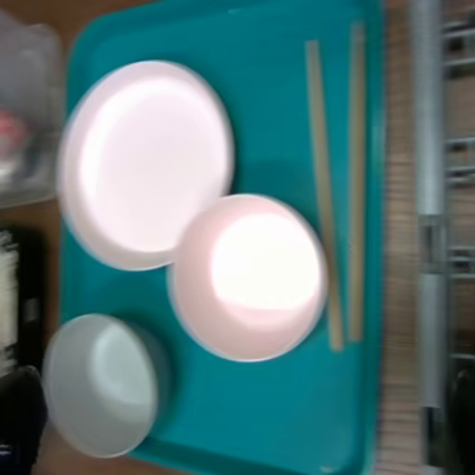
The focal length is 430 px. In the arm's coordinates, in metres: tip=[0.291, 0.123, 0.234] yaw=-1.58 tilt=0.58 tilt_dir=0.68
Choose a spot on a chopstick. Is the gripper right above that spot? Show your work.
Chopstick: pixel (312, 46)
Going straight down, the gripper lands at: (370, 287)
Error right in the image ≈ -0.046 m
Error up in the image ≈ 0.186 m
Image right, in the arm's axes = (cos(yaw), sin(yaw)) = (cos(-1.58), sin(-1.58)) = (-0.009, -1.000)
Image up, in the arm's axes = (-sin(yaw), cos(yaw)) = (1.000, -0.009)
Move = error right · image right + error up · image up = -0.046 · (-0.009, -1.000) + 0.186 · (1.000, -0.009) = (0.186, 0.044) m
New position = tip + move = (0.291, 0.123) + (0.186, 0.044) = (0.477, 0.167) m
Distance to move = √(0.186² + 0.044²) = 0.191 m
Lined up (within 0.02 m)? 0.191 ≥ 0.02, so no
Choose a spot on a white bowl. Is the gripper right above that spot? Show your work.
White bowl: pixel (247, 269)
Going straight down, the gripper lands at: (370, 287)
Error right in the image ≈ -0.097 m
Error up in the image ≈ 0.009 m
Image right, in the arm's axes = (cos(yaw), sin(yaw)) = (cos(-1.58), sin(-1.58)) = (-0.009, -1.000)
Image up, in the arm's axes = (-sin(yaw), cos(yaw)) = (1.000, -0.009)
Move = error right · image right + error up · image up = -0.097 · (-0.009, -1.000) + 0.009 · (1.000, -0.009) = (0.010, 0.097) m
New position = tip + move = (0.291, 0.123) + (0.010, 0.097) = (0.301, 0.220) m
Distance to move = √(0.010² + 0.097²) = 0.098 m
Lined up (within 0.02 m)? 0.098 ≥ 0.02, so no
